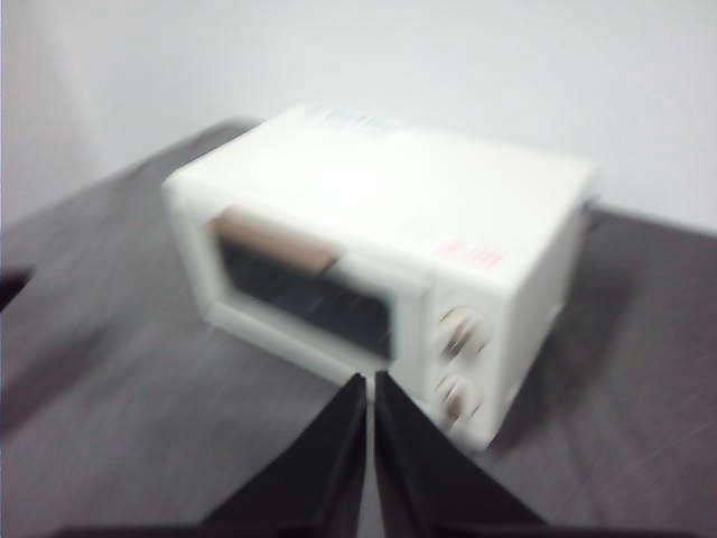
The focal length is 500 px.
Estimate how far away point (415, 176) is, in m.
0.481
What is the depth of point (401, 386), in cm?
47.4
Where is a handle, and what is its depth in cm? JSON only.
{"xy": [307, 254], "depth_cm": 41.4}
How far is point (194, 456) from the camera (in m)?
0.486
